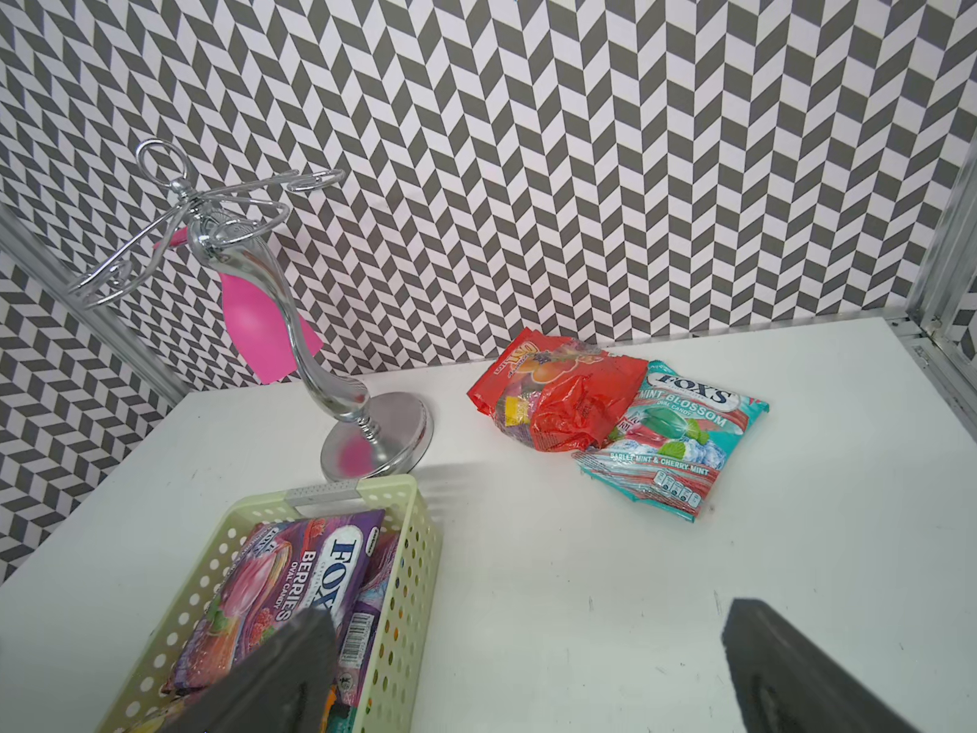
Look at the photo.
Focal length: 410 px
Query: Left/right offset of the teal bag at (x=675, y=432) with respect to the end effector?
Result: Right 169 millimeters.
Query: so is the red bag at (x=560, y=401) left of the tool tip or what
Return a boolean.
Result: False
Query: How far does the teal bag at (x=675, y=432) lie from the point of view of this shot?
Result: Roughly 403 millimeters.
